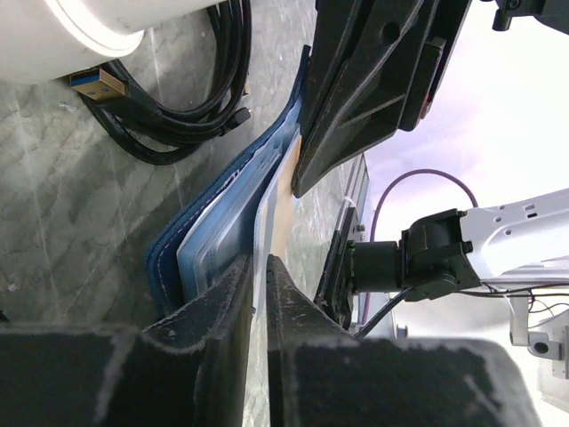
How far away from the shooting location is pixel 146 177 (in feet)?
0.56

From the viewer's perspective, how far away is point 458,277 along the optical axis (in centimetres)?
41.2

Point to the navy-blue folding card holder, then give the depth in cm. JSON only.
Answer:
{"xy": [207, 236], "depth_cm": 12.7}

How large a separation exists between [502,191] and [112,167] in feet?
2.27

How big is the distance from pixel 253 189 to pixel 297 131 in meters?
0.04

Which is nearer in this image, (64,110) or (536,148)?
(64,110)

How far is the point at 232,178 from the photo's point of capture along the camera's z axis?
140 mm

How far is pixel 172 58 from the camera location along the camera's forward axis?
195 mm

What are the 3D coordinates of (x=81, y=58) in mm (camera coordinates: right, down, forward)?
(-50, -38, 92)

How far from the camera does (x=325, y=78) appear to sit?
6.87 inches

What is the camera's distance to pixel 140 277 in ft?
0.53

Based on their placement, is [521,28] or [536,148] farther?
[536,148]

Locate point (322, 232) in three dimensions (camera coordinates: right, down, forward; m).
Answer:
(0.041, 0.021, 0.422)

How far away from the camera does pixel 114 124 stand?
0.15 meters

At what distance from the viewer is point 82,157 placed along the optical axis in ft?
0.45

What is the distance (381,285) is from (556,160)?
1.315 ft

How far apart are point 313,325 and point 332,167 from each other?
12.9 cm

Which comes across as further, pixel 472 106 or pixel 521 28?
pixel 472 106
